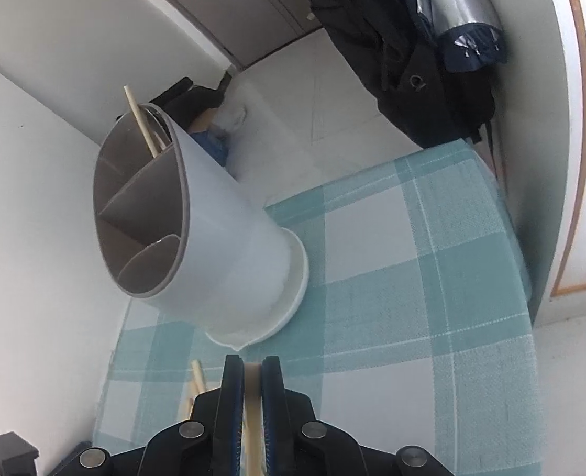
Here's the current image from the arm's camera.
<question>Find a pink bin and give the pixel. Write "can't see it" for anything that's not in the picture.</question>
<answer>can't see it</answer>
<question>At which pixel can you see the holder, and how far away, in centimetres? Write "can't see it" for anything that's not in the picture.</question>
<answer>191,243, 17.4 centimeters</answer>
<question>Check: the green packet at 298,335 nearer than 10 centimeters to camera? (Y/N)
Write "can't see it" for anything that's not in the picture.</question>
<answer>can't see it</answer>
